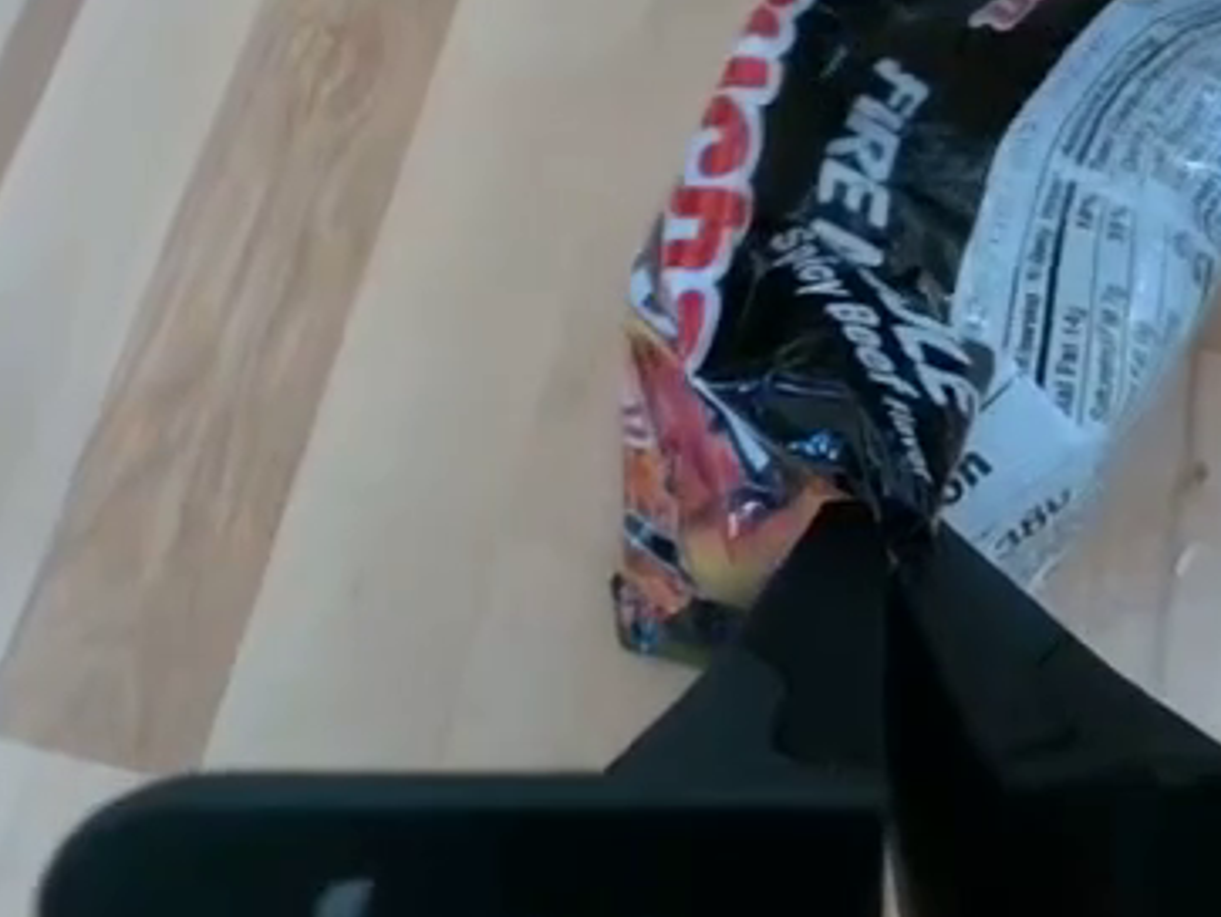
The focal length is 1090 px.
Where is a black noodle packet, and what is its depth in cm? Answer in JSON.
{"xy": [946, 241], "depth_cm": 11.1}
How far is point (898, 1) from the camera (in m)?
0.115
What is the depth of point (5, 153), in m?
0.243
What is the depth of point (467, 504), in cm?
20.7
